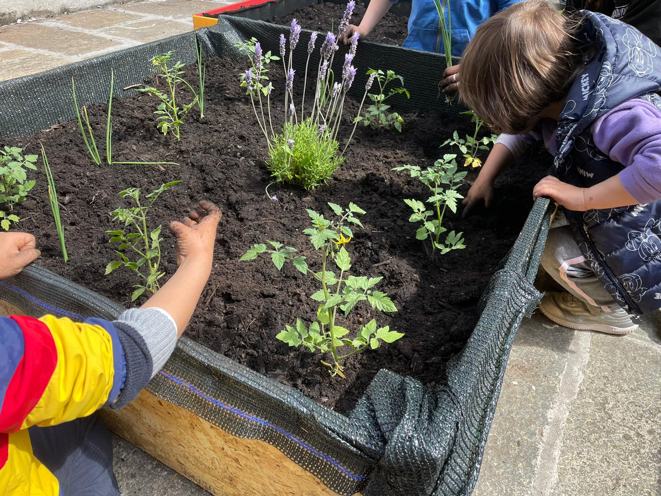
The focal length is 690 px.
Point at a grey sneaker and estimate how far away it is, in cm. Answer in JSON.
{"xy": [584, 315], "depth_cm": 119.1}
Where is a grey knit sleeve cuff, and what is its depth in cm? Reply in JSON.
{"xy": [153, 332], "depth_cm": 73.9}
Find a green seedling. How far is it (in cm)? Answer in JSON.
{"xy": [138, 240], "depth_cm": 93.7}
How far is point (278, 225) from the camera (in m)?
1.154
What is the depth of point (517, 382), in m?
1.083
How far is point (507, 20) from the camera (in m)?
0.955
